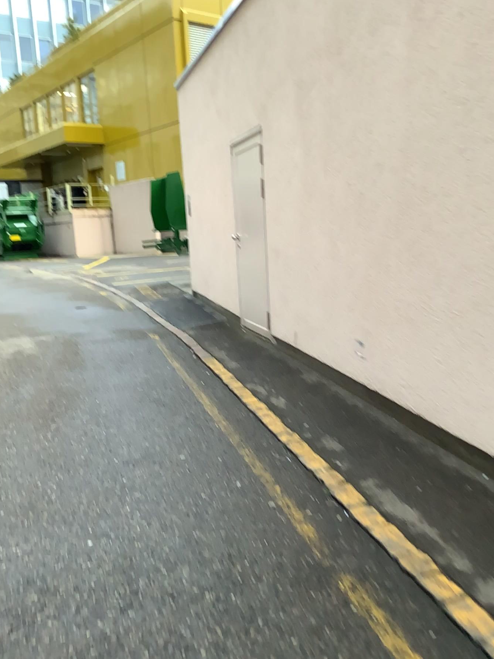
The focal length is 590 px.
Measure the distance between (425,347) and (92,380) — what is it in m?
2.77

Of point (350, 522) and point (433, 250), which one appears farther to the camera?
point (433, 250)

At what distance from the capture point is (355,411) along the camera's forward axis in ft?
13.4

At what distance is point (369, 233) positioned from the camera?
3821 millimetres

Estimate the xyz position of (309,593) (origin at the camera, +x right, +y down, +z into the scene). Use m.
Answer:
(0.23, 0.98, 2.20)

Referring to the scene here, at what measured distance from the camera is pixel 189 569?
7.76ft

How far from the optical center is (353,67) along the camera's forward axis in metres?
3.77

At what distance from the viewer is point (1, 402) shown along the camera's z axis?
14.4 ft

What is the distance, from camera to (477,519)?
264 centimetres

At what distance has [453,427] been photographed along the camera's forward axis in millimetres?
3171

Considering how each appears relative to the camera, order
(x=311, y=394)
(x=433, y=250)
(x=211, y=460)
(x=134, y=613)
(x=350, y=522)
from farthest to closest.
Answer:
(x=311, y=394)
(x=211, y=460)
(x=433, y=250)
(x=350, y=522)
(x=134, y=613)

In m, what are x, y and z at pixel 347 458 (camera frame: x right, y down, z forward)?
(0.56, 0.72, 3.32)

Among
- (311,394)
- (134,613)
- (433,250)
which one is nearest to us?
(134,613)

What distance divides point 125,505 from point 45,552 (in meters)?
0.49

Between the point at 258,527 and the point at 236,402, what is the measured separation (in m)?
1.80

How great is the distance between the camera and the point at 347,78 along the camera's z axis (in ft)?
12.6

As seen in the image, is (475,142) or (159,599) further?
(475,142)

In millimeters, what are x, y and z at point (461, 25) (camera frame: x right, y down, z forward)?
(1005, -1425, 2763)

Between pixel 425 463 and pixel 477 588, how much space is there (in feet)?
3.38

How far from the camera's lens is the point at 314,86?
434cm

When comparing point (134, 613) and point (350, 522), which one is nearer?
point (134, 613)

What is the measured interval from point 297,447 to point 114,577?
4.90 feet

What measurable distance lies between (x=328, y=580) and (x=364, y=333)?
2.07 m
